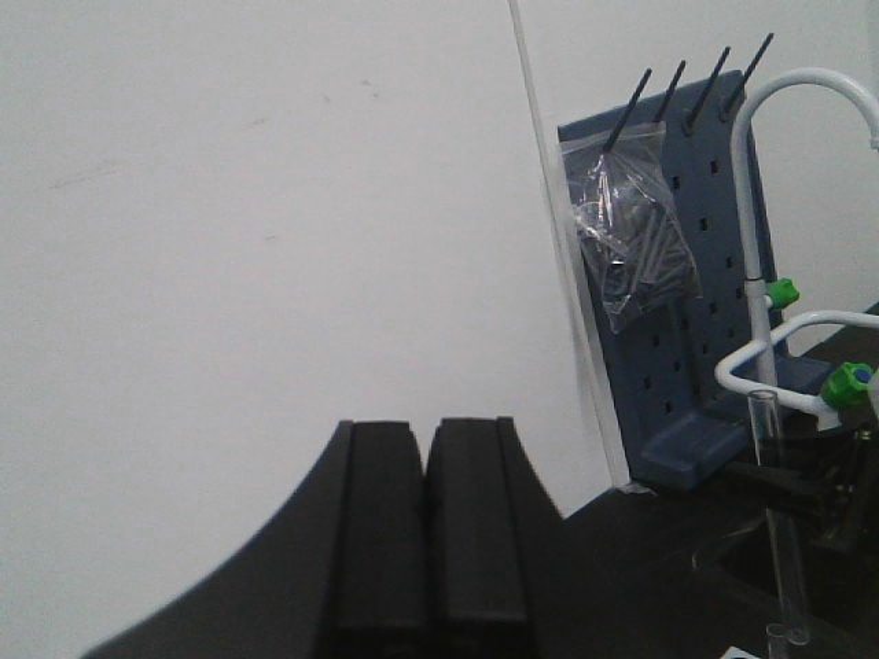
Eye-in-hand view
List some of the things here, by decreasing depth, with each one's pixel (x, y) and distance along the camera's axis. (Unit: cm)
1. blue drying rack: [677, 424]; 108.7 cm
2. white faucet: [764, 338]; 96.6 cm
3. clear plastic bag: [636, 251]; 93.3 cm

